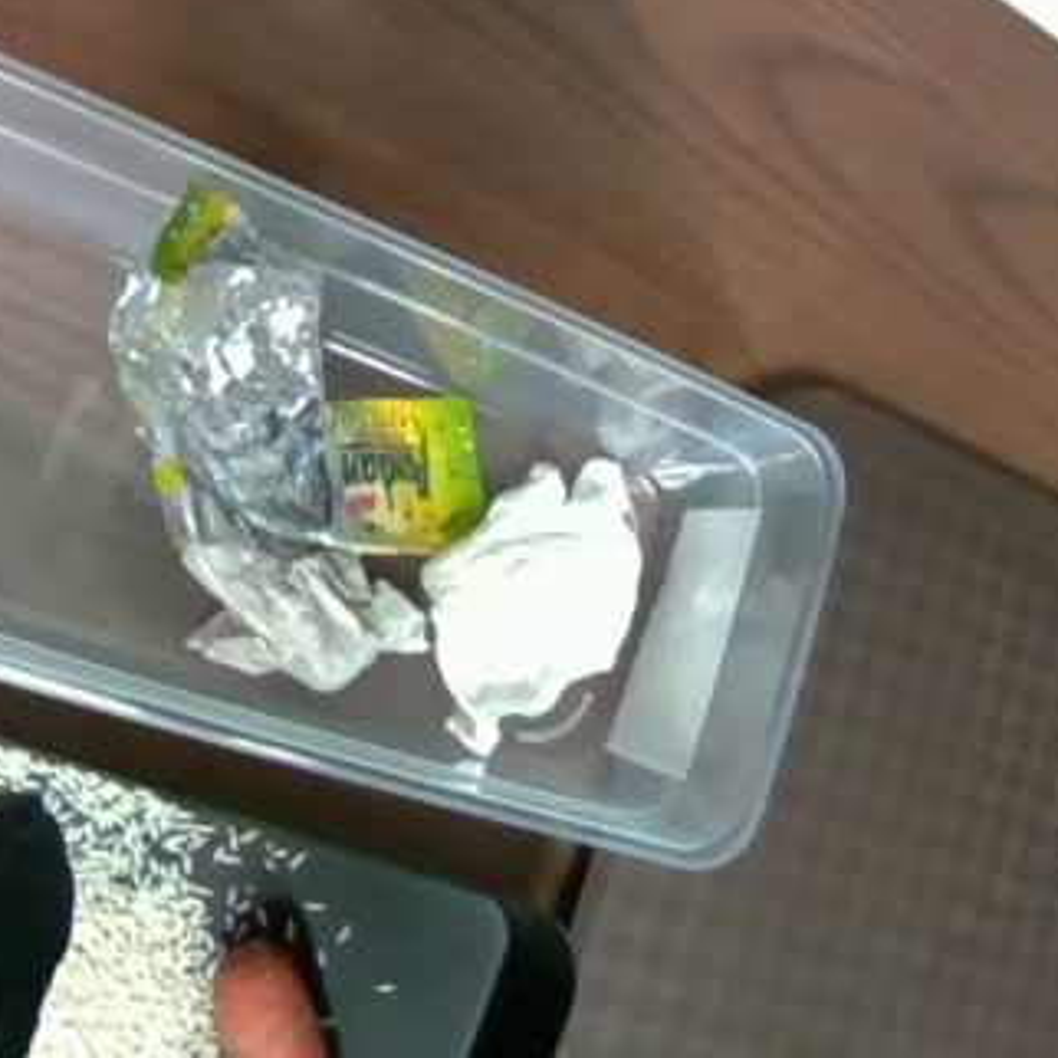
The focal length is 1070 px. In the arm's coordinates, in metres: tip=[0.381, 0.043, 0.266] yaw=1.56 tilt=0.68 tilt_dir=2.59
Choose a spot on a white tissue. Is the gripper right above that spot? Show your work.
White tissue: pixel (530, 586)
Going straight down, the gripper lands at: (237, 664)
Gap right in the picture ≈ 0.090 m
Gap up in the picture ≈ 0.025 m
Picture right, in the arm's axes = (cos(yaw), sin(yaw)) = (cos(1.56), sin(1.56)) = (0.011, 1.000)
Picture up, in the arm's axes = (-sin(yaw), cos(yaw)) = (-1.000, 0.011)
Move = gap right · picture right + gap up · picture up = 0.090 · (0.011, 1.000) + 0.025 · (-1.000, 0.011) = (-0.024, 0.090) m
Target = tip + move = (0.381, 0.043) + (-0.024, 0.090) = (0.357, 0.133) m
Distance to move = √((-0.024)² + 0.090²) = 0.093 m
Lined up (within 0.02 m)? 0.093 ≥ 0.02, so no
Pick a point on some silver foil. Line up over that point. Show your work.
Silver foil: pixel (215, 333)
Going straight down, the gripper lands at: (237, 664)
Gap right in the picture ≈ -0.016 m
Gap up in the picture ≈ 0.088 m
Picture right, in the arm's axes = (cos(yaw), sin(yaw)) = (cos(1.56), sin(1.56)) = (0.011, 1.000)
Picture up, in the arm's axes = (-sin(yaw), cos(yaw)) = (-1.000, 0.011)
Move = gap right · picture right + gap up · picture up = -0.016 · (0.011, 1.000) + 0.088 · (-1.000, 0.011) = (-0.088, -0.015) m
Target = tip + move = (0.381, 0.043) + (-0.088, -0.015) = (0.293, 0.028) m
Distance to move = √((-0.088)² + (-0.015)²) = 0.089 m
Lined up to begin with (within 0.02 m)? 0.089 ≥ 0.02, so no
